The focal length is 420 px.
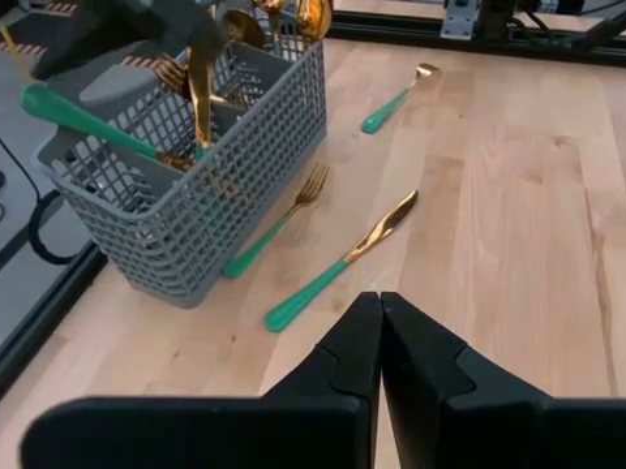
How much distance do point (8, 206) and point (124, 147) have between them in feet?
5.939

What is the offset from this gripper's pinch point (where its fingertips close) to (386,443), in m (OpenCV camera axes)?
(0.037, 0.137, 0.203)

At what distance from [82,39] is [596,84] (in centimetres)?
66.9

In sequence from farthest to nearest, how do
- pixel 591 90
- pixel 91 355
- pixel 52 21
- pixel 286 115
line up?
pixel 52 21 > pixel 591 90 > pixel 286 115 > pixel 91 355

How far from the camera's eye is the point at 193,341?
38.8 cm

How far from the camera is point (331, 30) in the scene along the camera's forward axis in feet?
2.429

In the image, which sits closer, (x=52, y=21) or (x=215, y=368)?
(x=215, y=368)

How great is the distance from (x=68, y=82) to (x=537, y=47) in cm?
66.0

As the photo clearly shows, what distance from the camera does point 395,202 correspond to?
47.6 centimetres

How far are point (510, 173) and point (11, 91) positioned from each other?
2754 millimetres

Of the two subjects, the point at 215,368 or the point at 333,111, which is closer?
the point at 215,368

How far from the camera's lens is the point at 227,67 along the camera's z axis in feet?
1.552

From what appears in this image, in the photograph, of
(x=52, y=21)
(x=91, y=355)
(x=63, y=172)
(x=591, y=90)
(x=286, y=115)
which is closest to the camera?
(x=63, y=172)

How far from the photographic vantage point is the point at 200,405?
0.035 meters

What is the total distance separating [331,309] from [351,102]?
345 mm

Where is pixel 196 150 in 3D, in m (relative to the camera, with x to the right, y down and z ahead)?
(-0.104, -0.075, 0.388)

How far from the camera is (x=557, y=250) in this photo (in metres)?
0.414

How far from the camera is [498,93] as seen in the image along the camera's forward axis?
60.3cm

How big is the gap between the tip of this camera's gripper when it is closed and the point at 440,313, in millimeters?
294

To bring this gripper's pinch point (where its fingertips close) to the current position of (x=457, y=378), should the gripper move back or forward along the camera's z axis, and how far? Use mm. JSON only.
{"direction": "back", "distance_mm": 47}

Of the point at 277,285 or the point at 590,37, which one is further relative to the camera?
the point at 590,37

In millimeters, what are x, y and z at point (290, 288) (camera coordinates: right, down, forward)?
(-22, 53, 415)

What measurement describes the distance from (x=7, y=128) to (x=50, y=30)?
0.982 meters

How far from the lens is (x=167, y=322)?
40.6cm

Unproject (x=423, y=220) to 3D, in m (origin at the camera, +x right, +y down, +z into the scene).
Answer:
(0.121, -0.015, 0.455)

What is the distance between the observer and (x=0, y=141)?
2.090m

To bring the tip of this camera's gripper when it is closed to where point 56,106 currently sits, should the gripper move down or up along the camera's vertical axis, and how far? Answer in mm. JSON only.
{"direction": "up", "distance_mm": 113}
